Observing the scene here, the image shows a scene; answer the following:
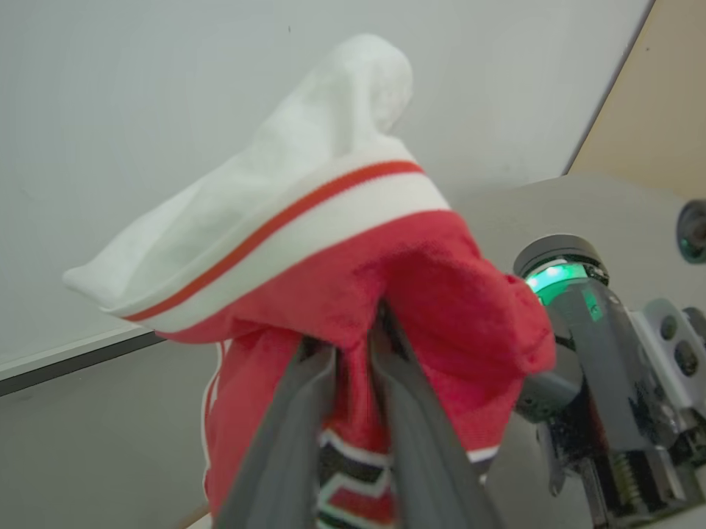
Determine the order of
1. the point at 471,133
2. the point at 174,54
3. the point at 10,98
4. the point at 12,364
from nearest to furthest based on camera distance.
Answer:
the point at 10,98 < the point at 174,54 < the point at 12,364 < the point at 471,133

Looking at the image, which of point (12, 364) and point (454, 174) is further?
point (454, 174)

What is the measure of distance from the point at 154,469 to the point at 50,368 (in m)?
0.289

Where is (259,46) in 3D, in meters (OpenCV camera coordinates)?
(-0.147, -0.345, 0.574)

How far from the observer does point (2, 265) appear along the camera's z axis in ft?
1.686

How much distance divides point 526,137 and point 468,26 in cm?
49.5

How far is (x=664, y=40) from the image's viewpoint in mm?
1193

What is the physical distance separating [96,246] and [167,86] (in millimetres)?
284

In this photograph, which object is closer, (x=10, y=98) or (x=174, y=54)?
(x=10, y=98)

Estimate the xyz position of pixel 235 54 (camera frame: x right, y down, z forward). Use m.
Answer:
(-0.181, -0.325, 0.559)

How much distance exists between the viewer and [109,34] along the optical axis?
0.457 meters

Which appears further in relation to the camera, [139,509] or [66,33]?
[139,509]

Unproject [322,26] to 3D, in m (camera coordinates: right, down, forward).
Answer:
(-0.051, -0.402, 0.617)

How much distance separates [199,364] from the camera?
0.756 m

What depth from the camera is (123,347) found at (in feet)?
2.327

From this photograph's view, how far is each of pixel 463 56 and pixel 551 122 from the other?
0.557 metres

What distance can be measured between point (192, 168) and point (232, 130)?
95 mm

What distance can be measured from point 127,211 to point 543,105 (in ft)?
3.842

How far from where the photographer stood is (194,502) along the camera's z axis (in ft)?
1.724

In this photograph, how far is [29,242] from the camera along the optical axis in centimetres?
52.1

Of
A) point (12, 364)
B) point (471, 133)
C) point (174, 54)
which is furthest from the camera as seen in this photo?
point (471, 133)

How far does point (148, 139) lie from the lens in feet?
1.799

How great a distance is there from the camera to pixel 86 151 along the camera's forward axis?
0.508m
